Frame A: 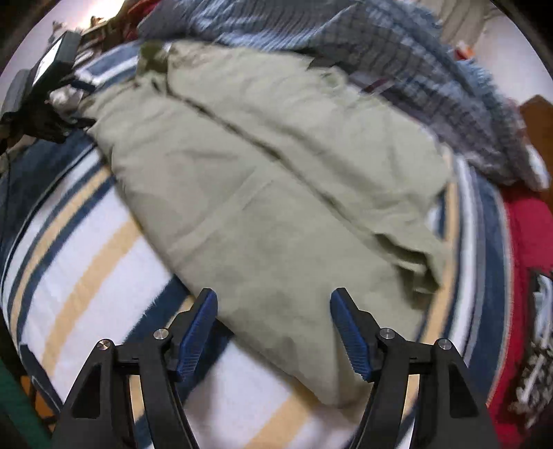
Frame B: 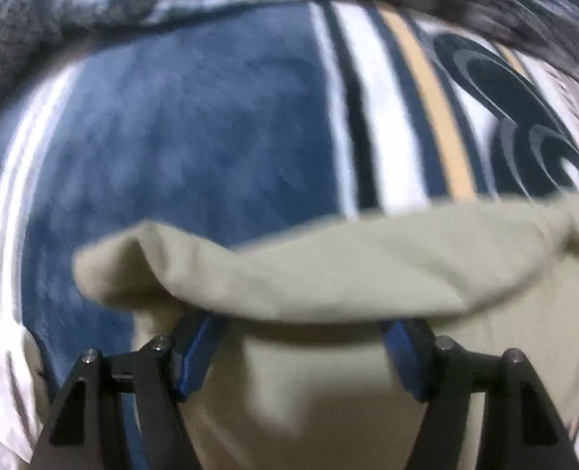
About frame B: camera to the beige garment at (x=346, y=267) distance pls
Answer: 4.1 inches
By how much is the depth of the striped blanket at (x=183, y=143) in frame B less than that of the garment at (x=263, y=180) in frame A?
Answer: 1.8 inches
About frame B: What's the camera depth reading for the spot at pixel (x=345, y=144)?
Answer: 5.1 inches
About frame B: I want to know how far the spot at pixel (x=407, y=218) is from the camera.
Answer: 4.4 inches
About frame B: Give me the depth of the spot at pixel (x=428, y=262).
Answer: 4.2 inches
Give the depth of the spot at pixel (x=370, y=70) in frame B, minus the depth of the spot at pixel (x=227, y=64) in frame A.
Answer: -6.5 inches
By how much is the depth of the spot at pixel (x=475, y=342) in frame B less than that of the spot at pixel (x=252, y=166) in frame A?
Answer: 3.1 inches
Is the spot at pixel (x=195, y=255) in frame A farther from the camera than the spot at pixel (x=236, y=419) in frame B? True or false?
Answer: true
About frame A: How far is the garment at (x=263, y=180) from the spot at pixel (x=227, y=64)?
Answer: 12.8 inches
